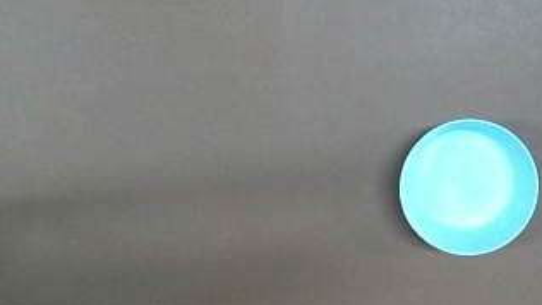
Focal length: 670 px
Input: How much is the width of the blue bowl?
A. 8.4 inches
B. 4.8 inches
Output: B. 4.8 inches
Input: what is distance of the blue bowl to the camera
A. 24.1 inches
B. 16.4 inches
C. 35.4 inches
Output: A. 24.1 inches
